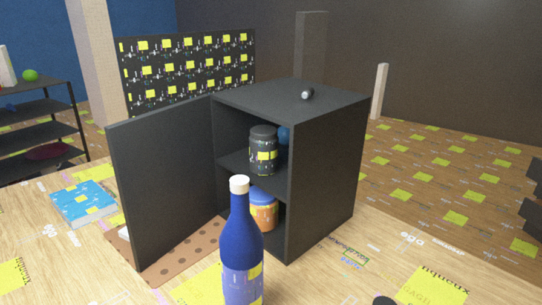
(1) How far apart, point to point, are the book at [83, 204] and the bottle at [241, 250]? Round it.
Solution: They're about 60 cm apart.
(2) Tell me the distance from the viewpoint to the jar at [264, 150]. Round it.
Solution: I'd say 71 cm.
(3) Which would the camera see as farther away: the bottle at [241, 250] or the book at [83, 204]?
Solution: It would be the book.
